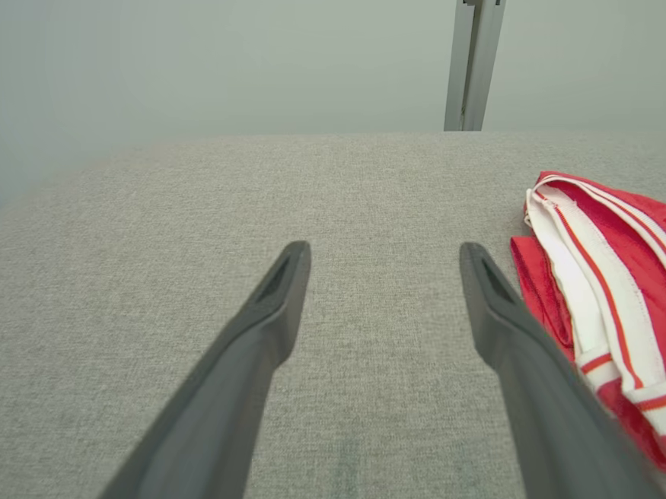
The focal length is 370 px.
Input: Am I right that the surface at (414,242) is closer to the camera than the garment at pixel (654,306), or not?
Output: Nope
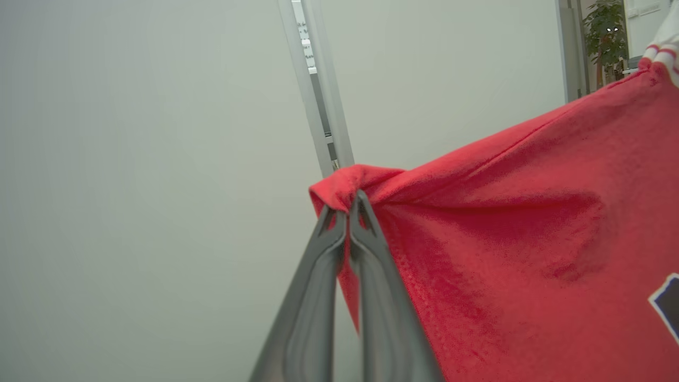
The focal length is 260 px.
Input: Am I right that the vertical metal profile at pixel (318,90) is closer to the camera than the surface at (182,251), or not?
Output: Nope
